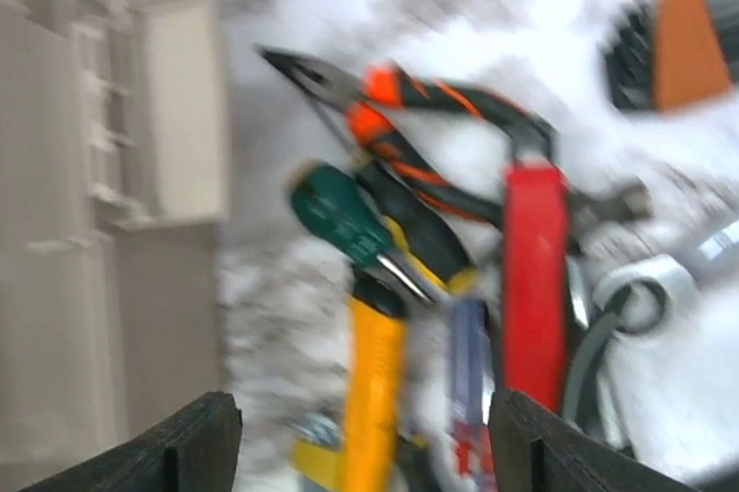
After going 17 cm forward, am I still short of the handle at 377,311?
No
After going 4.5 cm forward, am I still short of the ratchet wrench at 674,276?
Yes
How far sideways must you move the gripper to be aligned with the ratchet wrench at 674,276?
13.6 cm to the right
